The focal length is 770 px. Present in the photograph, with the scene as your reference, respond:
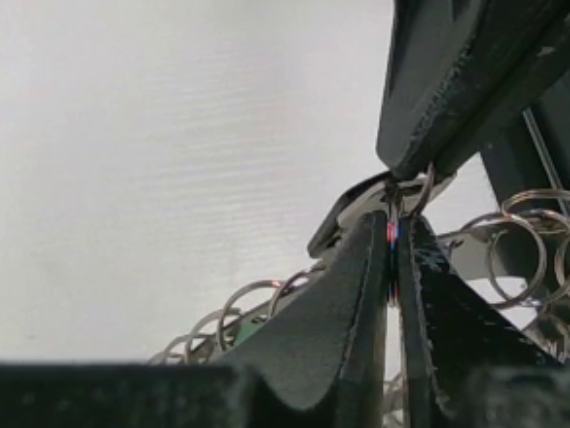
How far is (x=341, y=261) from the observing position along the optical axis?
0.118 metres

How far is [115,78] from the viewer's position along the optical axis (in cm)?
36.8

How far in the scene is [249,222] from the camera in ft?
1.077

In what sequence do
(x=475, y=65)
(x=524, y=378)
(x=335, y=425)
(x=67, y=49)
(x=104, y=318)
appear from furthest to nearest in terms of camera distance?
(x=67, y=49) → (x=104, y=318) → (x=475, y=65) → (x=335, y=425) → (x=524, y=378)

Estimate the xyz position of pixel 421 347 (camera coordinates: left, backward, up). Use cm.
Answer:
(-1.5, -8.5, -1.5)

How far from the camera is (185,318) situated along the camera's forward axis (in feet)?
1.007

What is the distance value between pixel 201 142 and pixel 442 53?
0.778ft

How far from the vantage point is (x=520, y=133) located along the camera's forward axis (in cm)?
35.7

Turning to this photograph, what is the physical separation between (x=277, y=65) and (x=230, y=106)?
3.3 cm

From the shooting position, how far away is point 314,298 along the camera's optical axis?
0.102 meters

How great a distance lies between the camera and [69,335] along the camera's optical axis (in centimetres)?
30.5

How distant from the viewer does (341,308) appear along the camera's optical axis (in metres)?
0.098

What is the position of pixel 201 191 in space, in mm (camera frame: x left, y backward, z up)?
(35, -336, 10)

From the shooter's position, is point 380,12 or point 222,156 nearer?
point 222,156

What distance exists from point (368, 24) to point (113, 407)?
371 millimetres

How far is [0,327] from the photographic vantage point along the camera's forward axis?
0.306m

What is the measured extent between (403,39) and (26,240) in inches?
9.05

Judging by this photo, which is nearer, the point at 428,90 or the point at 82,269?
the point at 428,90

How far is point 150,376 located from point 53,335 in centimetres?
28.3

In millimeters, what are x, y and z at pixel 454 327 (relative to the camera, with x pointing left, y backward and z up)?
(-20, -90, -13)

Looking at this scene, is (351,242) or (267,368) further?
(351,242)

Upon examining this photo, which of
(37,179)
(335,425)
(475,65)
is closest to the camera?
(335,425)
